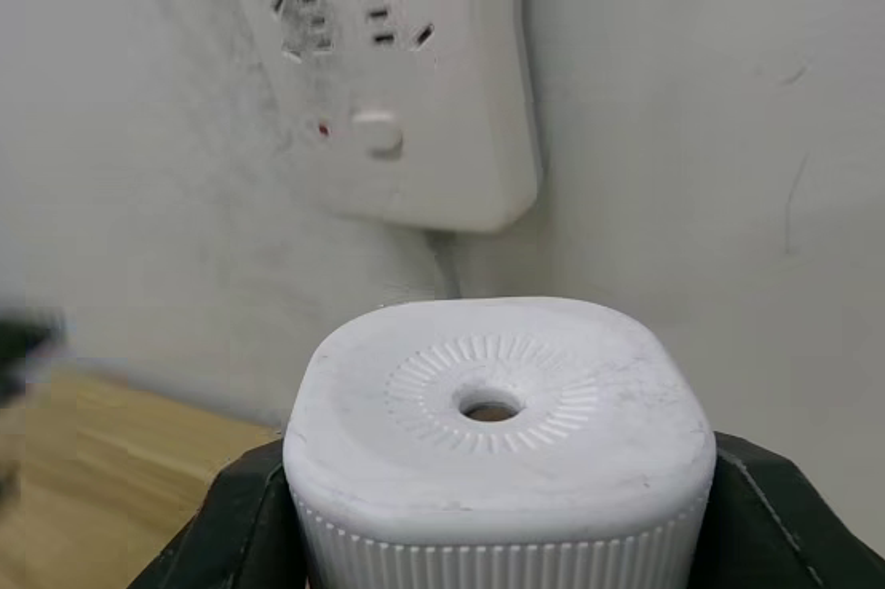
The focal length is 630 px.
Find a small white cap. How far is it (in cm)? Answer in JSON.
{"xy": [500, 565], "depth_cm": 6.7}
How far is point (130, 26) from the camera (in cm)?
31.0
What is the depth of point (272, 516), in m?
0.076
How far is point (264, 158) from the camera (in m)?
0.322
